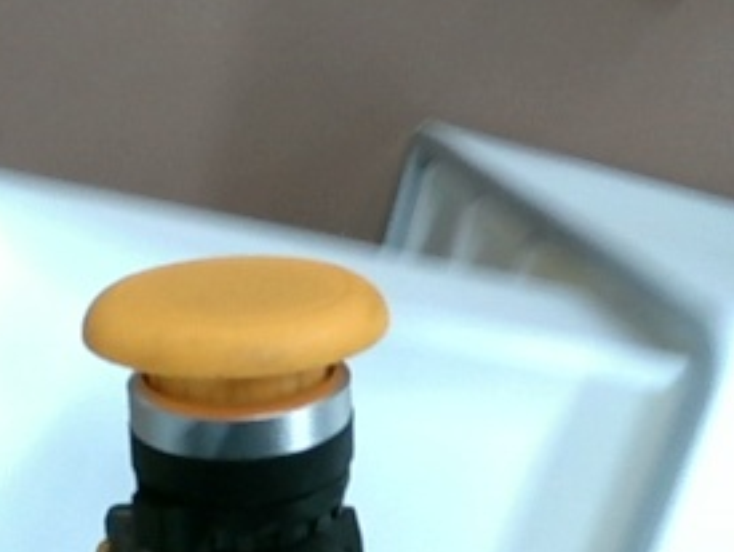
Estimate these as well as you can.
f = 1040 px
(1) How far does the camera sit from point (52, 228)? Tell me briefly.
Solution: Somewhere near 238 mm.
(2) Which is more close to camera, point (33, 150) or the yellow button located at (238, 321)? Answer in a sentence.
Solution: The yellow button located at (238, 321) is nearer.
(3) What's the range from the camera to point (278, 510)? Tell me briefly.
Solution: Close to 129 mm.
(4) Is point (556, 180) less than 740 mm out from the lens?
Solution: Yes.
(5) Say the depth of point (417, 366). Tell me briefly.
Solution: Approximately 240 mm.
